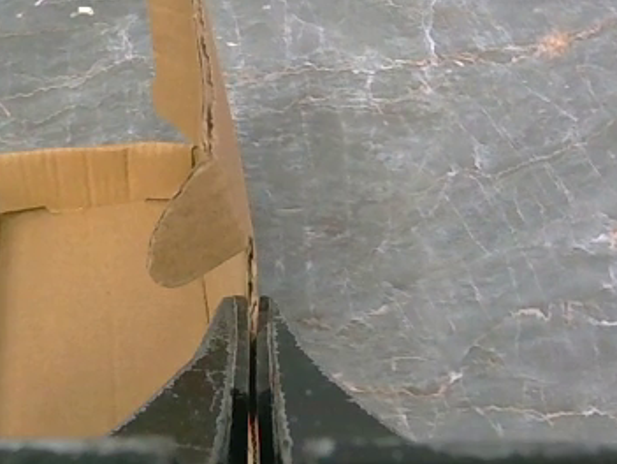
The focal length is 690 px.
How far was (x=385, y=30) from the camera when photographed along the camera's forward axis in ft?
1.110

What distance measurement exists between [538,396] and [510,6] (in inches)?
7.65

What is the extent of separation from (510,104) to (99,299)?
206 millimetres

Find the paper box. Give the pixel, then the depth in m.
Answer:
[79, 320], 0.242 m

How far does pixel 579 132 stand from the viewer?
12.71 inches

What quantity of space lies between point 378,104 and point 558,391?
0.475ft

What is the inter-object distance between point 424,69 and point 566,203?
90 mm

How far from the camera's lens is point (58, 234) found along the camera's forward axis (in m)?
0.257

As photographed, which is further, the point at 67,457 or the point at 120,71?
the point at 120,71

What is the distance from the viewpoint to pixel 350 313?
278 mm

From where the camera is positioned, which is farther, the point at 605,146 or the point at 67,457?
the point at 605,146

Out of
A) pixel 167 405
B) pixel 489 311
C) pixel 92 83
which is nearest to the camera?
pixel 167 405

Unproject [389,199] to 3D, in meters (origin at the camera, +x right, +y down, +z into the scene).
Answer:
(0.035, -0.014, 0.301)

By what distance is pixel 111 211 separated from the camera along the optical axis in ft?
0.866

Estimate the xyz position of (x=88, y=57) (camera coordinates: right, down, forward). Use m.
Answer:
(-0.104, -0.083, 0.319)

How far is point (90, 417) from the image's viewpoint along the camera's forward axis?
8.97 inches

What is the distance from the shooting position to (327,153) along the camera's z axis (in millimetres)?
307

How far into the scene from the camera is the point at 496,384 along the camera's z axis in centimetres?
27.2
